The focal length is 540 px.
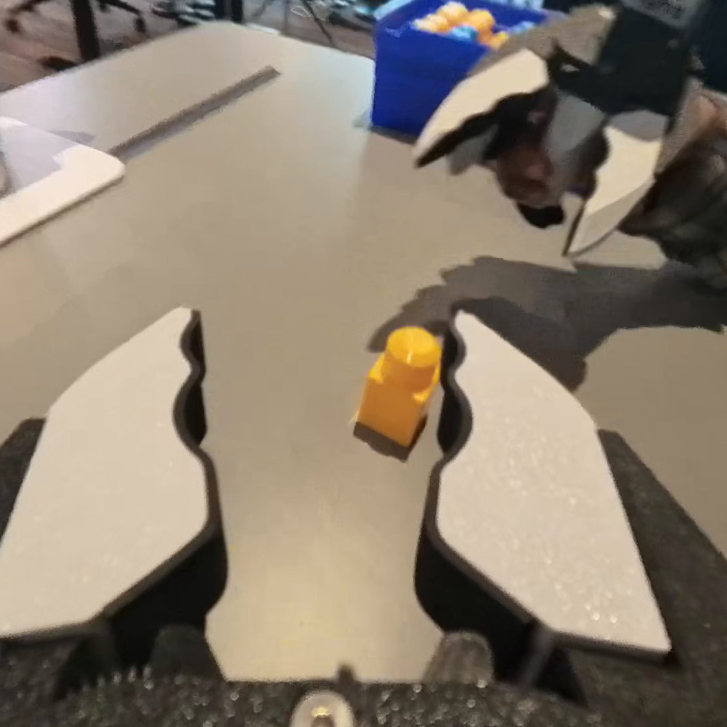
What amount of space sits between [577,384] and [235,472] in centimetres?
21.9

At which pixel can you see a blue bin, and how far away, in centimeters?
[431,68], 52.8 centimeters

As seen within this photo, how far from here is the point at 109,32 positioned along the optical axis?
282.8cm

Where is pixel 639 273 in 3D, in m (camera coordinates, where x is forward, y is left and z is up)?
(0.460, -0.224, 0.075)

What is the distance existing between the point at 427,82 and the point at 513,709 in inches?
22.85

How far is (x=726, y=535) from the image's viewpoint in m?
0.288

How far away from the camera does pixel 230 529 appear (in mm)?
242

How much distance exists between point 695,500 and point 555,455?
0.265 m

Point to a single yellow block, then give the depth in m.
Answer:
[399,385], 0.268 m

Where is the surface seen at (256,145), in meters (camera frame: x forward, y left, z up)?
(0.513, 0.107, 0.211)

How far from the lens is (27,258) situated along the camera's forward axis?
0.345m

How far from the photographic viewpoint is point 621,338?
39.1cm

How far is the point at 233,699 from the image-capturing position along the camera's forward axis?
0.051m

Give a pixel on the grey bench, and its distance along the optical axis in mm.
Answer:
(278, 200), 448 mm

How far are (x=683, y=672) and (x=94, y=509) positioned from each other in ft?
0.241

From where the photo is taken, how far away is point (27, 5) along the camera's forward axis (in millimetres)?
2612

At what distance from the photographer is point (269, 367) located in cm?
31.4
